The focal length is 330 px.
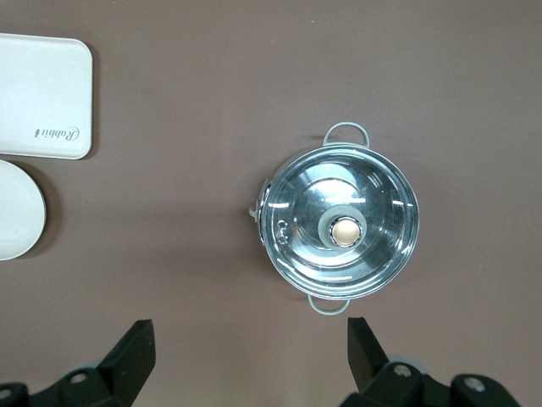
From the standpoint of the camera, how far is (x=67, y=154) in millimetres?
631

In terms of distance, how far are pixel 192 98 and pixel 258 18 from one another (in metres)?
0.190

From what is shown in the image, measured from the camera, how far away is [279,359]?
67.3cm

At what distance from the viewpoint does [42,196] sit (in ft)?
2.104

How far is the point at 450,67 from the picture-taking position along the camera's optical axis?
597 millimetres

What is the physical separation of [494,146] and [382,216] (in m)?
0.268

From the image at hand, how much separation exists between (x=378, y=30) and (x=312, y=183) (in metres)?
0.307

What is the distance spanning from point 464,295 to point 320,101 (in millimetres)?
475

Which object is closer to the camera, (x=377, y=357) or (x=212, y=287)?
(x=377, y=357)

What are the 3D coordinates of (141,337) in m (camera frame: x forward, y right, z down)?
(0.134, -0.054, 0.055)

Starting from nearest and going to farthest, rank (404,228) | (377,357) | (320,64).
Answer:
(377,357) → (404,228) → (320,64)

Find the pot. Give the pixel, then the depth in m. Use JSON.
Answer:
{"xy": [343, 222], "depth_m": 0.455}

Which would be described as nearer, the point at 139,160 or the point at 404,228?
the point at 404,228

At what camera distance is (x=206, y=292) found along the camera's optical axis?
0.661 metres

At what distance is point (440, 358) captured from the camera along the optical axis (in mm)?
663

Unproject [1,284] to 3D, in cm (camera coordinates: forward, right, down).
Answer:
(67.0, -56.1, 16.4)

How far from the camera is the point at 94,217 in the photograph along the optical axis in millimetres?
649

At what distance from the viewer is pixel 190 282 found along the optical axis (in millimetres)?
659
